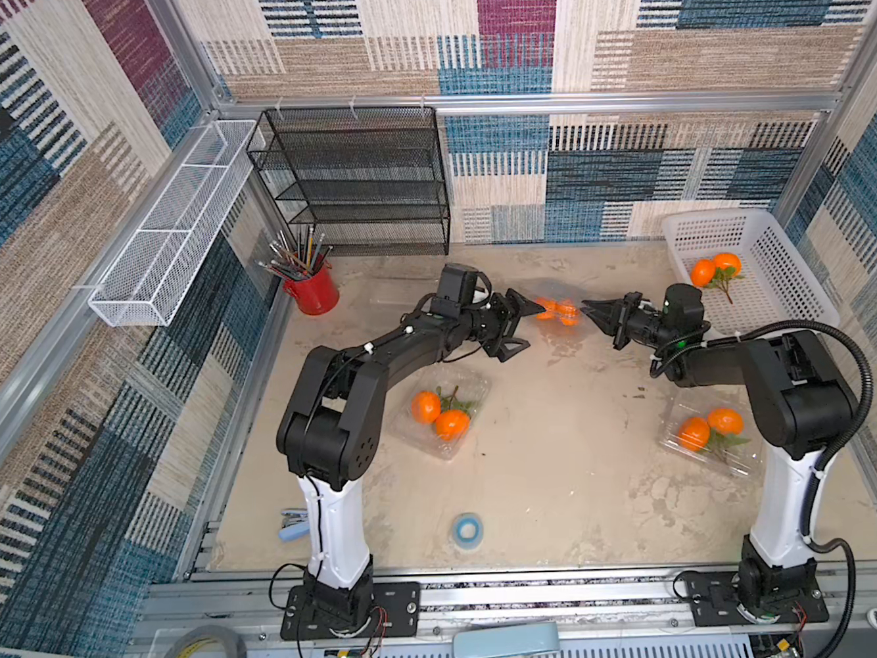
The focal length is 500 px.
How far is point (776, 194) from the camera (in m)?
1.168
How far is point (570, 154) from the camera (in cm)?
108.1
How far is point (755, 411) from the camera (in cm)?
59.6
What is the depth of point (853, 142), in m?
0.959
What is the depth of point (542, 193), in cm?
116.3
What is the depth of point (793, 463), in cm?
56.8
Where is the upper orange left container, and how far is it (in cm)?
(426, 403), 89.9 cm
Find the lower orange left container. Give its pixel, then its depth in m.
(450, 424), 0.880 m
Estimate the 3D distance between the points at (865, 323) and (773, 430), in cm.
53.9
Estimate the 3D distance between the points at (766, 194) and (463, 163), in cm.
71.0
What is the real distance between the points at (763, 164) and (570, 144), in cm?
43.4
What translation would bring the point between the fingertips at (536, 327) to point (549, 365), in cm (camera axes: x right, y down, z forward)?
3.1, 8.3, 8.0
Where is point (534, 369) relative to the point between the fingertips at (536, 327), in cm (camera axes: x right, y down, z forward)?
0.0, 9.2, 7.9
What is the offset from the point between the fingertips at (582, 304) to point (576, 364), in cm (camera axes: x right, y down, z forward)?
-0.3, 12.4, 6.3
